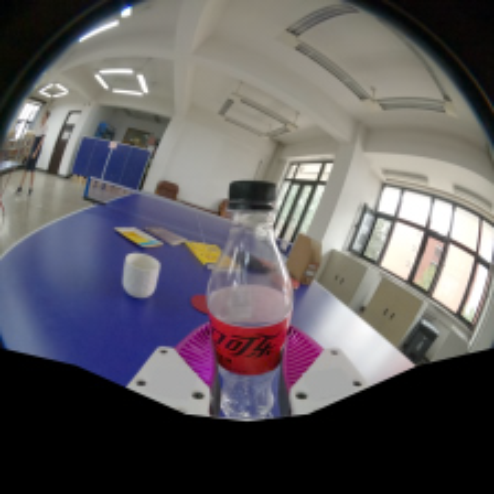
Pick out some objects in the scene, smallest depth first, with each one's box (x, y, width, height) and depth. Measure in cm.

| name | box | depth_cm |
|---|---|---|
| white cup | [124, 254, 37, 44] | 38.1 |
| red table tennis paddle | [190, 296, 17, 17] | 52.1 |
| yellow and blue booklet | [115, 227, 48, 20] | 75.0 |
| yellow paper | [185, 243, 36, 22] | 90.6 |
| cardboard box | [287, 234, 35, 50] | 111.8 |
| beige cabinet | [362, 278, 64, 68] | 204.2 |
| beige cabinet | [318, 249, 61, 62] | 302.1 |
| brown chair | [154, 181, 25, 20] | 549.9 |

